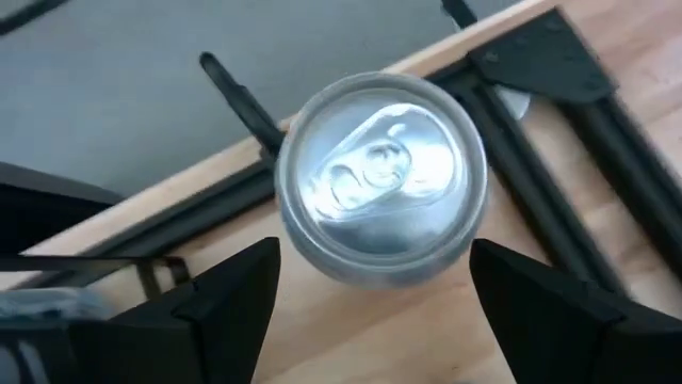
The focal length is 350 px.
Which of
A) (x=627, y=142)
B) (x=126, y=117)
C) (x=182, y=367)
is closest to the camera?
(x=182, y=367)

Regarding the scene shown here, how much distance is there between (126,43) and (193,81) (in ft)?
0.96

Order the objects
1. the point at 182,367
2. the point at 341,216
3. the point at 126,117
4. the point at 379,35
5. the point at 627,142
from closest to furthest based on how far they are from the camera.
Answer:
the point at 182,367 → the point at 341,216 → the point at 627,142 → the point at 379,35 → the point at 126,117

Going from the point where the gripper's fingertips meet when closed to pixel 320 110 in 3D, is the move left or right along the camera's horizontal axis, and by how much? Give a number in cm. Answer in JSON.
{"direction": "left", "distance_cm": 1.9}

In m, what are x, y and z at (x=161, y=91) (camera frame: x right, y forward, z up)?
(-0.612, 1.148, 0.343)

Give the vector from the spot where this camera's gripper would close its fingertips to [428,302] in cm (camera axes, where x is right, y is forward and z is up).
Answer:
(3.6, 8.0, -4.1)

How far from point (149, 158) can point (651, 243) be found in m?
1.24

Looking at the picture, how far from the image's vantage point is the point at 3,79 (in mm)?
1187

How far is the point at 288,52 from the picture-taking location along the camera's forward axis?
1.06m

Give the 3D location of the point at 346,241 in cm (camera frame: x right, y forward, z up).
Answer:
(0.1, 10.6, -1.5)

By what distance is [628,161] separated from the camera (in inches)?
6.76

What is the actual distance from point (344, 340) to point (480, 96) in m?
0.15

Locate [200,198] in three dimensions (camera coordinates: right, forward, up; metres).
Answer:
(-0.079, 0.189, -0.003)

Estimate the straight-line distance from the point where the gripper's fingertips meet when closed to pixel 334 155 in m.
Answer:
0.03

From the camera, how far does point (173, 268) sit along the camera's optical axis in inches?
7.63

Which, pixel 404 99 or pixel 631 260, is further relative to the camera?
pixel 631 260

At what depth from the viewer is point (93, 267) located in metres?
0.17

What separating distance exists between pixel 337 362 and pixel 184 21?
132.2 centimetres

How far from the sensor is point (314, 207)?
108 mm

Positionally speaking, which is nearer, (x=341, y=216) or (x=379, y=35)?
(x=341, y=216)

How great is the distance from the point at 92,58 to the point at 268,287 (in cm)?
146.5

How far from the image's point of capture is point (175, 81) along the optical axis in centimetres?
115.1

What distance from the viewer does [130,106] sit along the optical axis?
114.6cm

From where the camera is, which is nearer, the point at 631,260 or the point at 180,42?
the point at 631,260

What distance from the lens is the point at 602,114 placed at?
0.17 meters

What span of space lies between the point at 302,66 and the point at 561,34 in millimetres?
964

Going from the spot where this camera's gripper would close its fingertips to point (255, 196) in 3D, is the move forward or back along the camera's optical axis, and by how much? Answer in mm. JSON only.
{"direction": "forward", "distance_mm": 79}
